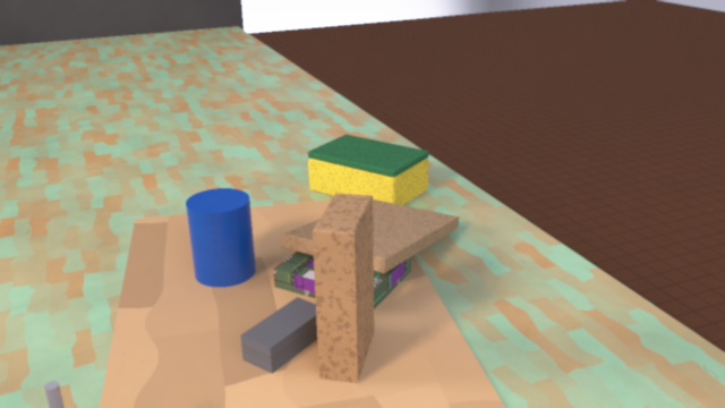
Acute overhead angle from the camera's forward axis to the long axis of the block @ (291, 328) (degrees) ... 36°
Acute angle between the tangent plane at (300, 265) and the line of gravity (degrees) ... 90°
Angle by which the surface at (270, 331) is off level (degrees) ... 0°
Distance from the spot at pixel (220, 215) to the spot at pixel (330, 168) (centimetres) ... 16.9 cm
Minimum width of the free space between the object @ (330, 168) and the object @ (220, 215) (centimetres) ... 12.8 cm
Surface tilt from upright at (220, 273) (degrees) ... 0°
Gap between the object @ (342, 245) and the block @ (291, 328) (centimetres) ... 0.7 cm
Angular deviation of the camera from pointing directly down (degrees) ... 66°
